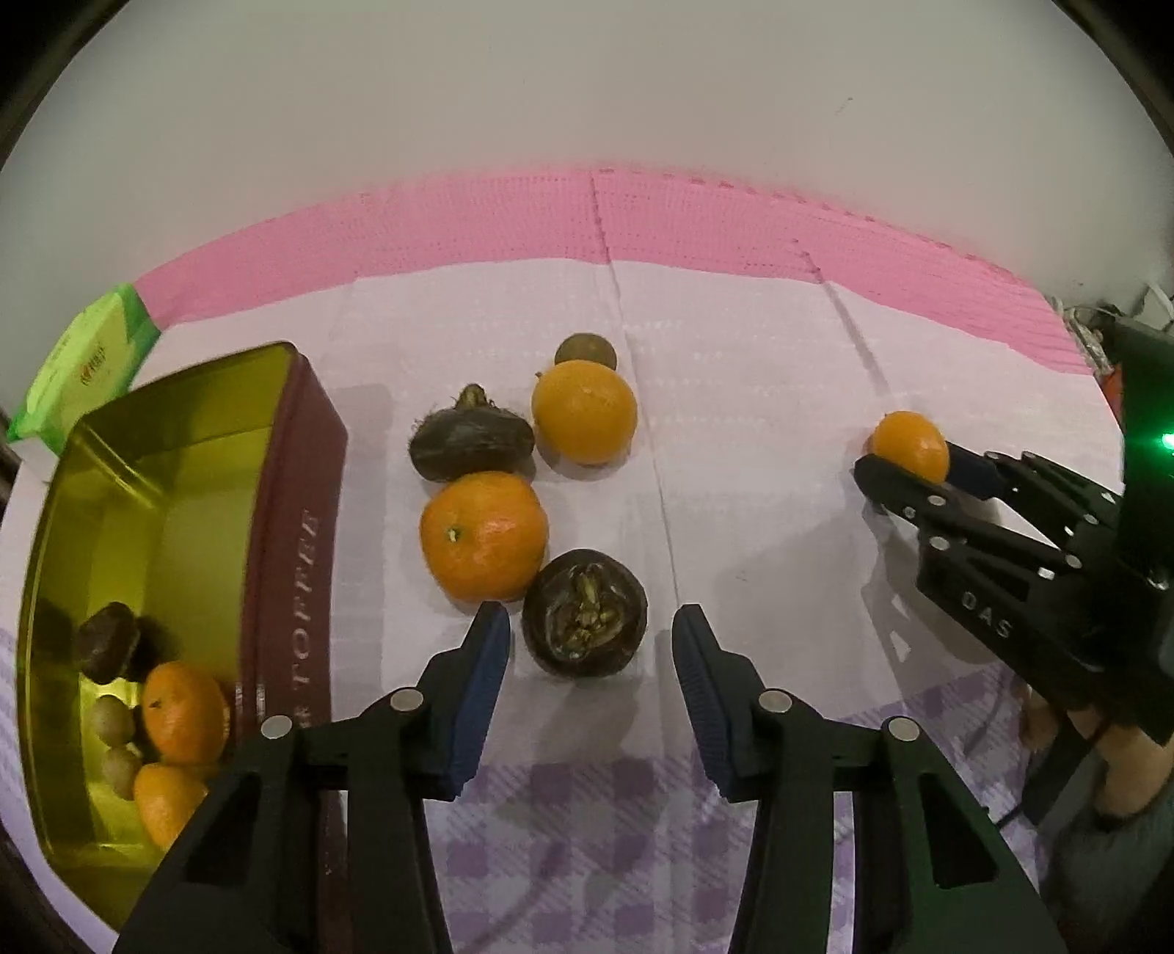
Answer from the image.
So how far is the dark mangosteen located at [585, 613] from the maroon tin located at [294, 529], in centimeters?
10
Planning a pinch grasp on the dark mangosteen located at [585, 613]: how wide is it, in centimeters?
4
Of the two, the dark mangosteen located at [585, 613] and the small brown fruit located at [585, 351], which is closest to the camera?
dark mangosteen
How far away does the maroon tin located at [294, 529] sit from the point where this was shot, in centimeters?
12
